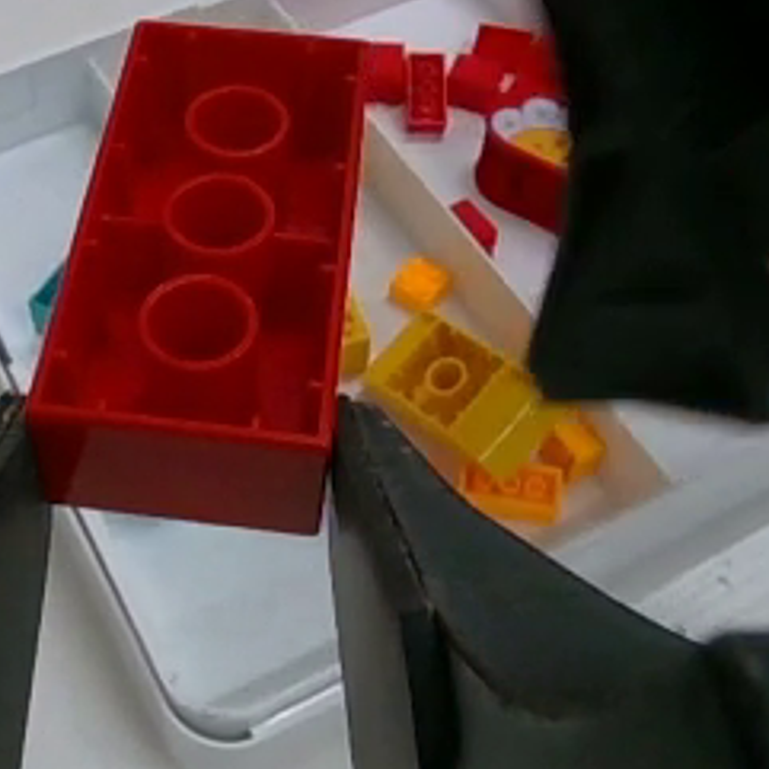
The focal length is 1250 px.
Query: Imagine arms parked at each side of the frame. Which arm, left or right, would need to stretch less to reach the red lego seen at <183, 384>?
1: left
2: right
Result: 1
Query: In photo terms, if a rope tied to the red lego seen at <183, 384> is pulled rightwards, does the red lego seen at <183, 384> move toward the centre or away from the centre?
1: away from the centre
2: toward the centre
Result: 2
